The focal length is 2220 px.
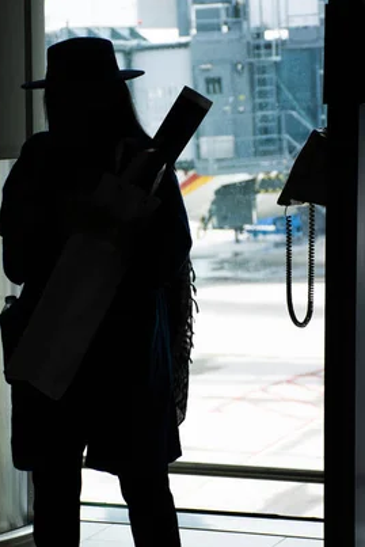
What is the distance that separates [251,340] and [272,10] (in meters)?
1.29

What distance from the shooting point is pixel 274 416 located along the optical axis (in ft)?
28.7

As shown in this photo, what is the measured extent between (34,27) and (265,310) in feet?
6.67

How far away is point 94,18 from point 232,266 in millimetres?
1123

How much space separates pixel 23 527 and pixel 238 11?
7.99 ft

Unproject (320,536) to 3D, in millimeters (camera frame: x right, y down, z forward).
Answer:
(494, 940, 7930)

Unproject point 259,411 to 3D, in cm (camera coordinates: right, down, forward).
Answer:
(31, 55, 879)

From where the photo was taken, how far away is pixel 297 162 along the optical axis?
5899 millimetres

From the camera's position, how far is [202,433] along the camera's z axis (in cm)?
884

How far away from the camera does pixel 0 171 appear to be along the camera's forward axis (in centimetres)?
686

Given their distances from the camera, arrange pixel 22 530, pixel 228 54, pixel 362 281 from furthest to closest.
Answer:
pixel 228 54, pixel 22 530, pixel 362 281

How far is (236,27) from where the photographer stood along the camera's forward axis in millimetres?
8595

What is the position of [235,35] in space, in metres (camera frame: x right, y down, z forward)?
(0.20, -0.92, 8.61)

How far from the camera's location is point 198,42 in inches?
342

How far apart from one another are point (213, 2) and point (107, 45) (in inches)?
112

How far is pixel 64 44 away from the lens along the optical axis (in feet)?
19.0

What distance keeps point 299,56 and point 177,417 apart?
2.79 metres

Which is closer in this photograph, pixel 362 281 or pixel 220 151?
pixel 362 281

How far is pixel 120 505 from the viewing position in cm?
864

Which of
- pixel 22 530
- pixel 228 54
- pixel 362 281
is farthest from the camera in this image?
pixel 228 54

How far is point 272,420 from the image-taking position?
28.7 ft

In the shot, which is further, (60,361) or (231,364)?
(231,364)

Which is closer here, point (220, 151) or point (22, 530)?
point (22, 530)
